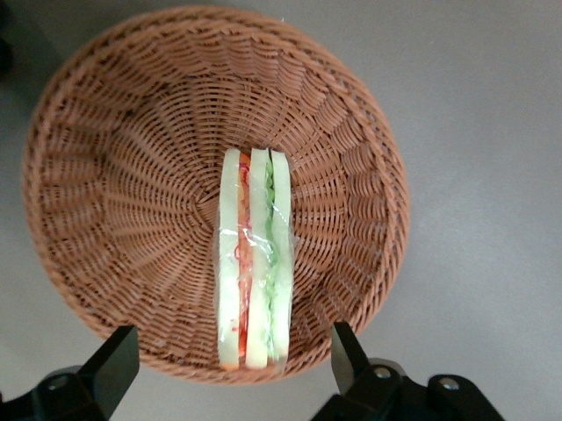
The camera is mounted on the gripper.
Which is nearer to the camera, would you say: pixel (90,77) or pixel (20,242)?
pixel (90,77)
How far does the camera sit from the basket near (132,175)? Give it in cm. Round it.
approximately 29 centimetres
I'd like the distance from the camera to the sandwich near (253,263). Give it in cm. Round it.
approximately 22 centimetres
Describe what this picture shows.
A layered sandwich in clear wrapping lies in a round wicker basket on a grey surface, with two black gripper fingers at the bottom of the view.
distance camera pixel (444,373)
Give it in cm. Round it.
approximately 35 centimetres
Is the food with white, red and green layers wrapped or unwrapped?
It is wrapped in clear plastic.
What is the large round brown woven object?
A wicker basket
